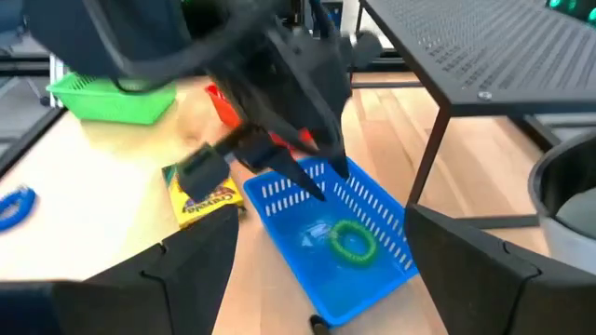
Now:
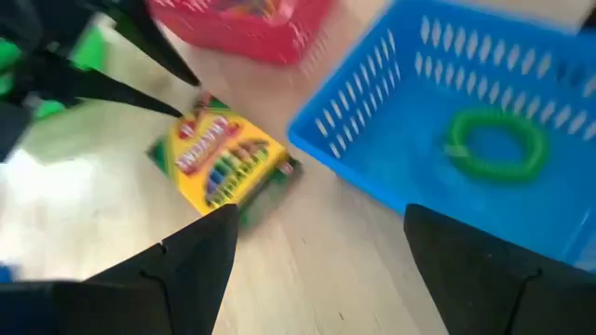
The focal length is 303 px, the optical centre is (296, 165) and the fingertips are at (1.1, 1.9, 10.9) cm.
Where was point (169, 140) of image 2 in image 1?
[177, 168]
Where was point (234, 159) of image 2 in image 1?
[212, 192]
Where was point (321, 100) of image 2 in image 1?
[269, 178]
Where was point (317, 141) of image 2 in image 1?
[259, 199]
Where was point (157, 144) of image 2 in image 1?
[170, 167]
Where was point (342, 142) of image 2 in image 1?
[274, 208]
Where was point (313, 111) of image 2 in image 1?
[263, 180]
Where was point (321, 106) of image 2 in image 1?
[269, 181]
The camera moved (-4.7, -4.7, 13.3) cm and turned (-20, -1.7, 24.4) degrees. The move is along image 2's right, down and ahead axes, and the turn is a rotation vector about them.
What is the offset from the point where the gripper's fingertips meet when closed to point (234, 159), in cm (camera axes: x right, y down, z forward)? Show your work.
Match in image 1: (212, 192)
Lens distortion: small
With the camera's turn undone = (212, 192) rotated by (20, 1.7, -24.4) degrees = (217, 119)
Parallax in y = 119 - 159 = -40 px
Pixels from centre = 119 - 165 = -46 px
Depth = (focal length · move down - pixels from centre · move ahead) / parallax = (303 · (-4.7) - (-46) · 13.3) / (-40) = (-1424.1 - (-611.8)) / (-40) = -812.3 / (-40) = 20.3 cm
Right of the camera = (x - centre x) · depth / focal length = (234 - 296) · 20.3 / 303 = -4.2 cm
Down from the camera = (y - centre y) · depth / focal length = (159 - 165) · 20.3 / 303 = -0.4 cm
From the fingertips = (right, down, depth) - fingertips = (-4.2, -0.4, 20.3) - (1.1, 1.9, 10.9) = (-5.3, -2.3, 9.4) cm
Would closing now pinch that exact spot? no
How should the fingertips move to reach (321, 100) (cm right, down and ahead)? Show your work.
Match in image 1: (269, 178)
Lens distortion: small
With the camera's turn undone = (269, 178) rotated by (20, 1.7, -24.4) degrees = (262, 81)
Parallax in x = 262 - 321 = -59 px
Pixels from centre = 262 - 296 = -34 px
Depth = (focal length · move right - pixels from centre · move ahead) / parallax = (303 · (-4.7) - (-34) · 13.3) / (-59) = (-1424.1 - (-452.2)) / (-59) = -971.9 / (-59) = 16.5 cm
Right of the camera = (x - centre x) · depth / focal length = (321 - 296) · 16.5 / 303 = 1.4 cm
Down from the camera = (y - centre y) · depth / focal length = (100 - 165) · 16.5 / 303 = -3.5 cm
From the fingertips = (right, down, depth) - fingertips = (1.4, -3.5, 16.5) - (1.1, 1.9, 10.9) = (0.3, -5.4, 5.6) cm
Would closing now pinch that exact spot? no
